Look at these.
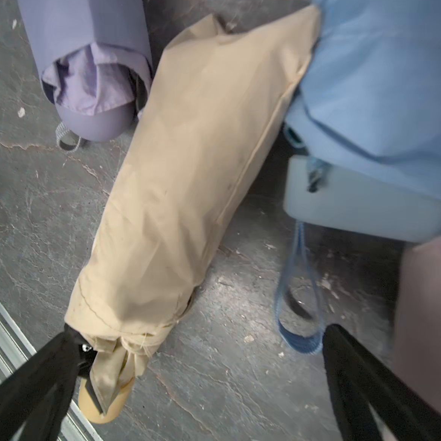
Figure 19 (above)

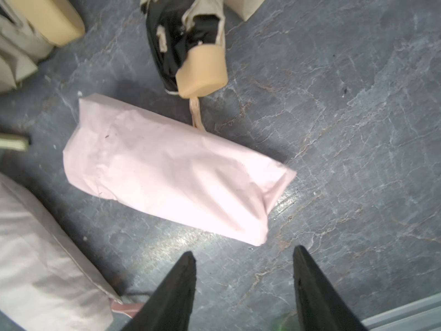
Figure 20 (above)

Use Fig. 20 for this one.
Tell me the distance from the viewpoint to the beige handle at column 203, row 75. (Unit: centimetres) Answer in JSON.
{"value_cm": 12.7}

